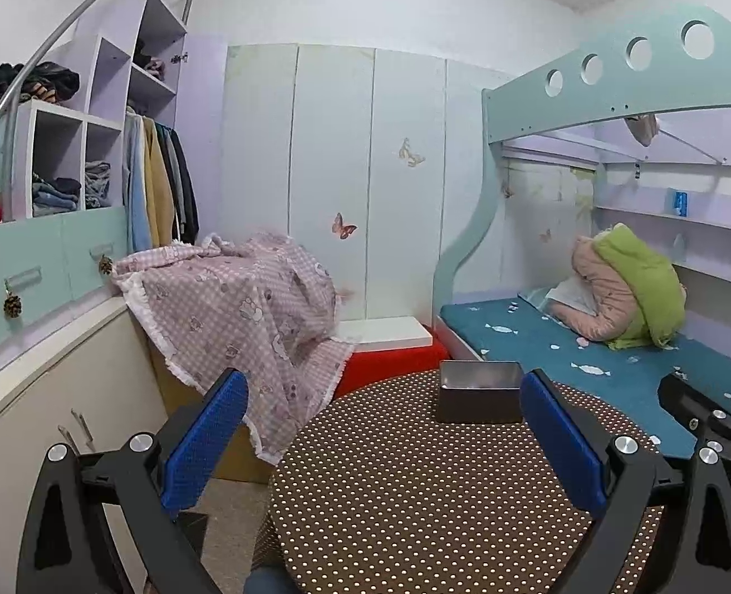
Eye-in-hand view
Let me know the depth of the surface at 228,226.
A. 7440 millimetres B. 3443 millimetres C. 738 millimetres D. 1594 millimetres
D.
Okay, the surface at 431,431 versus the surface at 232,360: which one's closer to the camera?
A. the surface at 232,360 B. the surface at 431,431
B.
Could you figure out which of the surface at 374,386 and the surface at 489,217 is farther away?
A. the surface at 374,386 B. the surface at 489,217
B.
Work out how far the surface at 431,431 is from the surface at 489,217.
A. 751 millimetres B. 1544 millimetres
B.
